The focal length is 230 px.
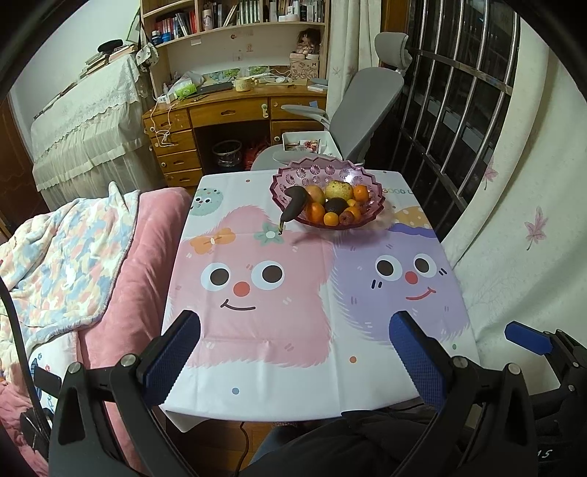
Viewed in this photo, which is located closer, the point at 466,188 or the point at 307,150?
the point at 466,188

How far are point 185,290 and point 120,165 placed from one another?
1.385 metres

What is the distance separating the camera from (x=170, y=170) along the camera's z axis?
1389 millimetres

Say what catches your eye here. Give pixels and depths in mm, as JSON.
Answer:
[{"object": "blackened banana", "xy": [293, 206], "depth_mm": 446}, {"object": "yellow-green pear", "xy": [338, 190], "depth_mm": 530}, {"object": "purple bowl", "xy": [290, 176], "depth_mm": 577}, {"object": "table", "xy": [279, 389], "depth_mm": 328}]

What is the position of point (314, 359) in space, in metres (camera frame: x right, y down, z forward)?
(0.039, 0.193, 0.359)

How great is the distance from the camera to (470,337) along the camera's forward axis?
355 millimetres

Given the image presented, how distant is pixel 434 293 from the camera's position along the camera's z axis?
42.5 cm

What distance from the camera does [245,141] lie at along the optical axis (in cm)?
166.0

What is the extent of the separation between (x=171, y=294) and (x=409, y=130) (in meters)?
1.018

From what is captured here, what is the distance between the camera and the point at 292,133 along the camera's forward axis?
1059 mm

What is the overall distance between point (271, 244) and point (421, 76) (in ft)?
2.790

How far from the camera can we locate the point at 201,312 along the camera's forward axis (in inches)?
16.05

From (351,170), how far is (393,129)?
1.839ft

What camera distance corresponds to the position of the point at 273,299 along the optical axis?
0.428 metres

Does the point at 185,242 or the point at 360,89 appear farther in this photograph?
the point at 360,89

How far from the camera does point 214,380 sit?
33.1 centimetres

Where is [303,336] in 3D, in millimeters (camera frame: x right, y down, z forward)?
(20, 157, 384)

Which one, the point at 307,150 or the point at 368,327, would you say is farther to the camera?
the point at 307,150
